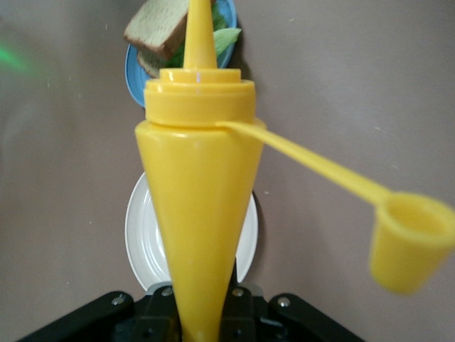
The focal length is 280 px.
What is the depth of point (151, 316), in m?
0.096
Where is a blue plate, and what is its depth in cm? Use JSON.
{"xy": [136, 76], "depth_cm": 45.6}
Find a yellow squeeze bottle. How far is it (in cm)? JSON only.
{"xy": [200, 164], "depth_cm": 8.7}
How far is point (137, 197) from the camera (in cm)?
39.1
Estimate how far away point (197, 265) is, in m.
0.102
